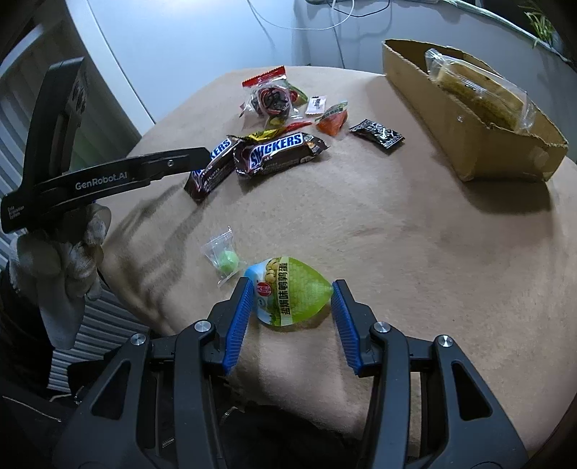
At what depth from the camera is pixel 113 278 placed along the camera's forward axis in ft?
0.554

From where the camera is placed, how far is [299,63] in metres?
0.628

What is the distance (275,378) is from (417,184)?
0.561ft

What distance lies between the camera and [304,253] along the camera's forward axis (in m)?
0.145

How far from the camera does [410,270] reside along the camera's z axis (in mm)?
123

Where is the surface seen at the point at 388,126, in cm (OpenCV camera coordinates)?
(10.2, -10.6, 19.8)

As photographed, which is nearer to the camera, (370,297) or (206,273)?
(370,297)

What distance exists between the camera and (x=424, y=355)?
0.063 m

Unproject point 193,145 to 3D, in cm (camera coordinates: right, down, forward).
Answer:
(-12.3, -10.5, 25.1)

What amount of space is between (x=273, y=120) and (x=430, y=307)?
223 millimetres

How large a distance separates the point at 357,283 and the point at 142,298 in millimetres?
170

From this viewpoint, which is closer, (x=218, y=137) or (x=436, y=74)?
(x=436, y=74)

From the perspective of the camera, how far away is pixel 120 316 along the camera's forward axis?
0.557m

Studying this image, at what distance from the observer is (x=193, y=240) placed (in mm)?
170

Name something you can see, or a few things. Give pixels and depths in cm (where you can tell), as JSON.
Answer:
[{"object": "green egg-shaped snack packet", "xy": [294, 294], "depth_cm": 11.4}, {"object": "cardboard box", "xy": [469, 144], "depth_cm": 11.9}, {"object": "wrapped cake", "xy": [476, 87]}, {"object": "green ball candy", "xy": [225, 260], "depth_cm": 14.2}]

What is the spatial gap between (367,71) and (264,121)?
1.993ft

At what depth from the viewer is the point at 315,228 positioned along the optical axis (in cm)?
15.3

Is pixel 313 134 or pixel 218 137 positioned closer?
pixel 313 134
